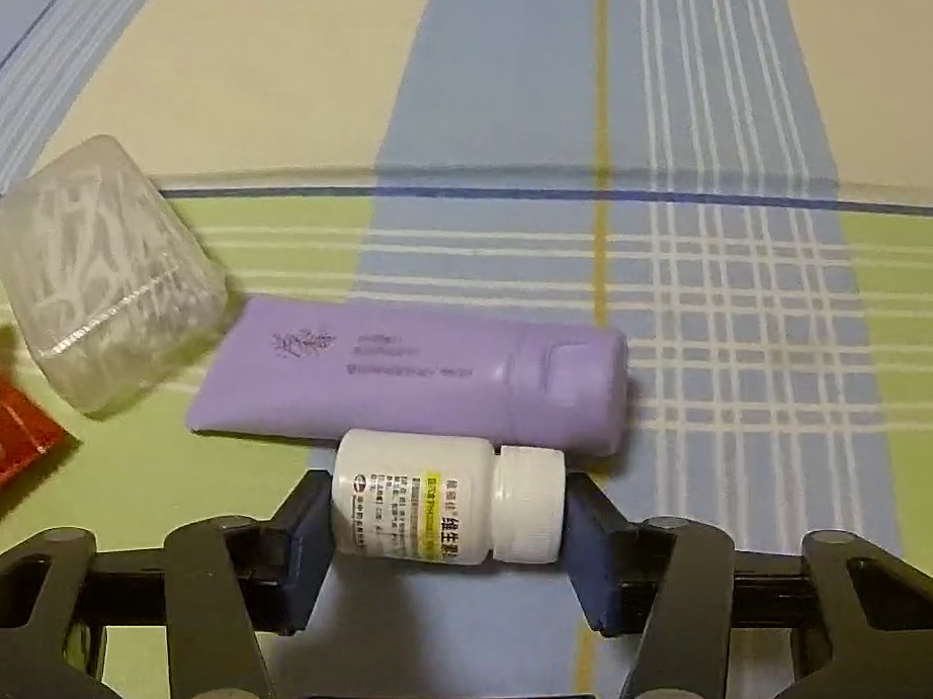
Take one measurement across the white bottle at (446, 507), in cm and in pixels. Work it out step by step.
True span ≈ 2.6 cm
Edges: (442, 561), (453, 437)
Span in the image = √((453 - 442)² + (561 - 437)²) = 124 px
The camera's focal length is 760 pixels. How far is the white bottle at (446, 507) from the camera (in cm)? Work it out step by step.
Depth = focal length · true span / span in the image = 760 · 2.6 / 124 = 15.9 cm
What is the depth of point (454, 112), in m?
0.246
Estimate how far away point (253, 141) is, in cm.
25.2
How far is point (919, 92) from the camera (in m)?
0.228
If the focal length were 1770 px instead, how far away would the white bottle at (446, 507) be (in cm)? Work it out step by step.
Depth = focal length · true span / span in the image = 1770 · 2.6 / 124 = 37.1 cm
